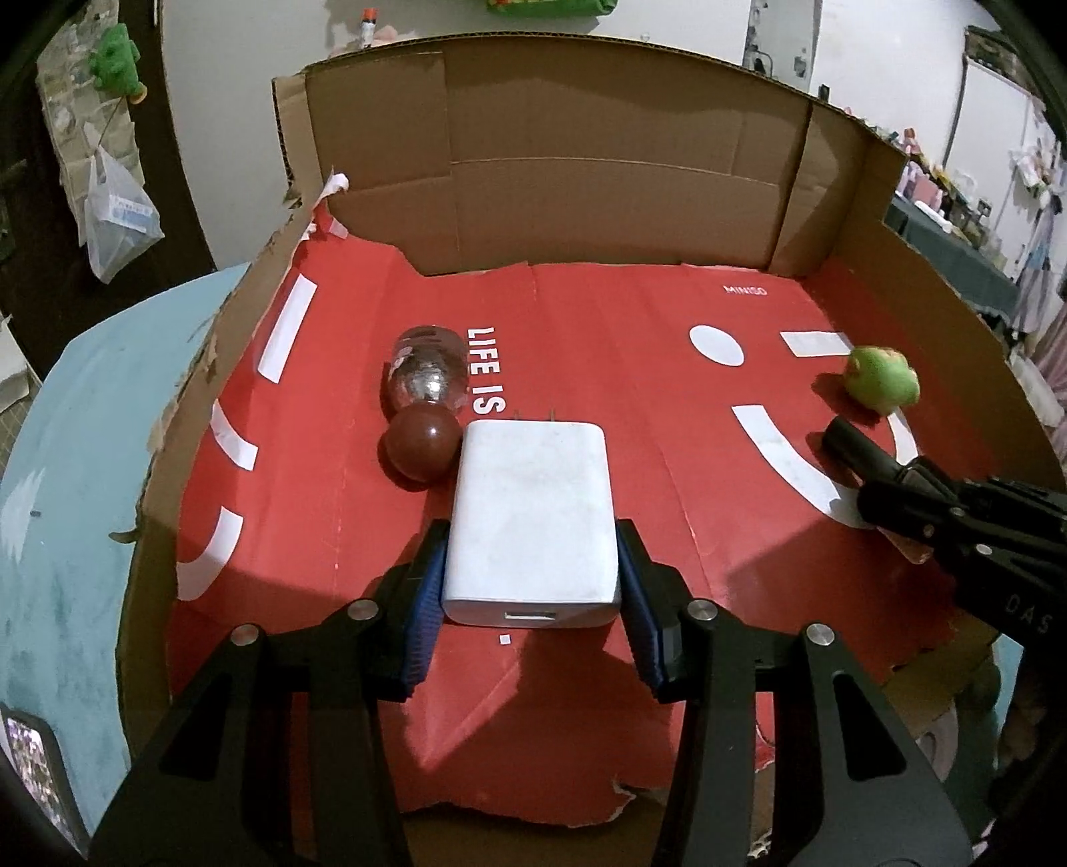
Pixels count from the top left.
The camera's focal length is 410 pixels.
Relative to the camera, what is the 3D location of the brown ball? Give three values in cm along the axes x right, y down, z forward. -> (-3.3, 0.3, 12.8)
